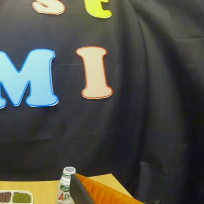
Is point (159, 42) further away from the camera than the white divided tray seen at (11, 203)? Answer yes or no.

Yes

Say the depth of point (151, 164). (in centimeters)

84.1 centimeters

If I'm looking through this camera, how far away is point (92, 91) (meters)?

0.806 meters

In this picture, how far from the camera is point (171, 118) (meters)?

0.799 meters

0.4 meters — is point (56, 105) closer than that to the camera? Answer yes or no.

No

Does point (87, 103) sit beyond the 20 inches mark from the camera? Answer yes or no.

Yes

